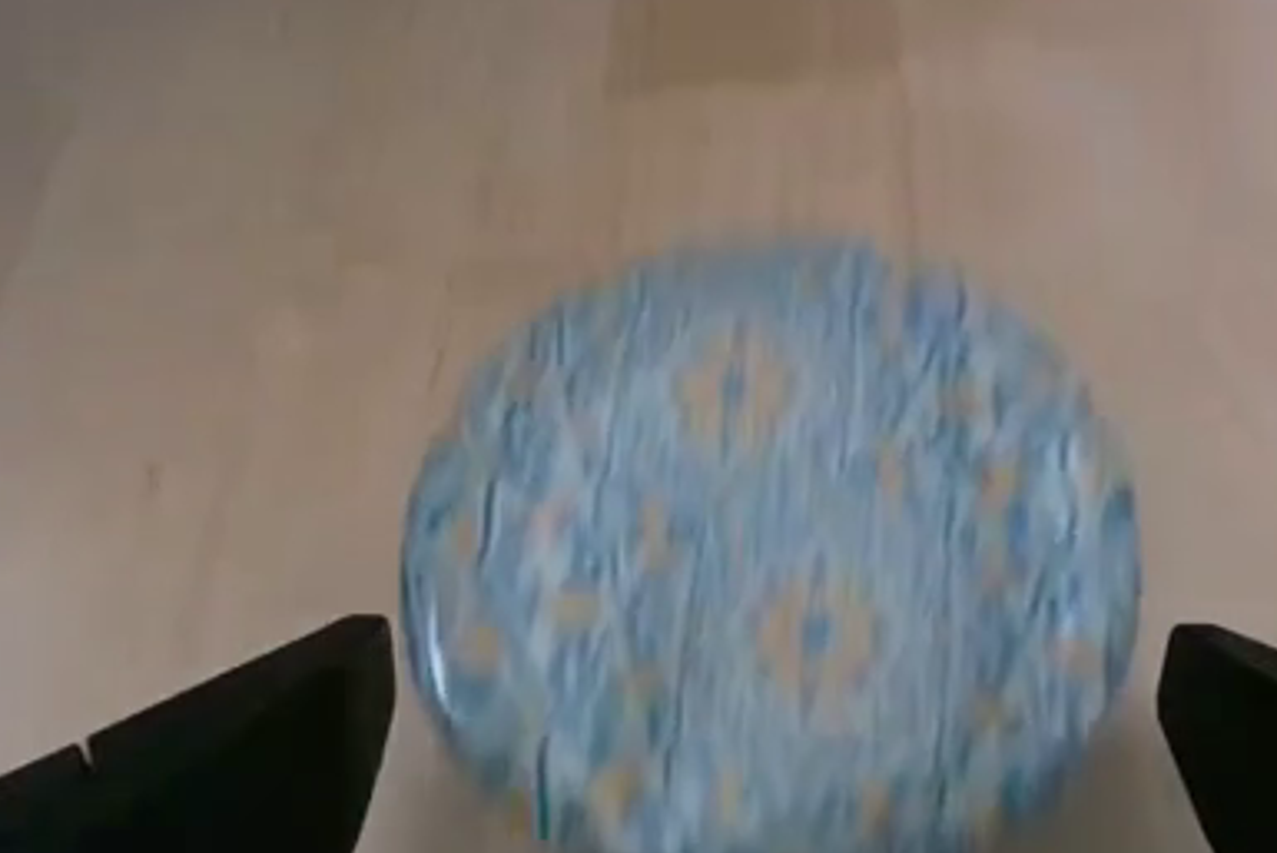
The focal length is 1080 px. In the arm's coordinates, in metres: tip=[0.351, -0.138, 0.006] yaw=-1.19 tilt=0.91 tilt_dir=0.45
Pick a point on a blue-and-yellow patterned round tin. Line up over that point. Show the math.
Blue-and-yellow patterned round tin: at (771, 572)
Spot straight below the gripper: (772, 666)
Offset right in the image ≈ 0.001 m
Offset up in the image ≈ 0.000 m
Image right, in the arm's axes = (cos(yaw), sin(yaw)) = (cos(-1.19), sin(-1.19)) = (0.372, -0.928)
Image up, in the arm's axes = (-sin(yaw), cos(yaw)) = (0.928, 0.372)
Move = offset right · image right + offset up · image up = 0.001 · (0.372, -0.928) + 0.000 · (0.928, 0.372) = (0.000, -0.001) m
New position = tip + move = (0.351, -0.138) + (0.000, -0.001) = (0.351, -0.139) m
Distance to move = √(0.000² + (-0.001)²) = 0.001 m
Already lined up (within 0.02 m)? 0.001 < 0.02, so yes
